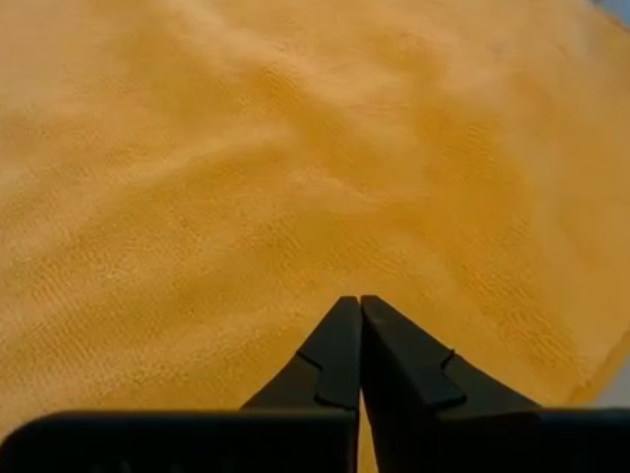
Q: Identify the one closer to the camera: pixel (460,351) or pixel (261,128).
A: Pixel (460,351)
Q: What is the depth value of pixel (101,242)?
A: 159 millimetres
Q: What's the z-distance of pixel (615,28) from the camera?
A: 214 millimetres
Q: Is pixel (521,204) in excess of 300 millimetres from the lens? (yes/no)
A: No
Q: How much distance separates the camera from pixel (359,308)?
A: 97 millimetres
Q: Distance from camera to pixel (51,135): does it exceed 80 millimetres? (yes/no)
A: Yes
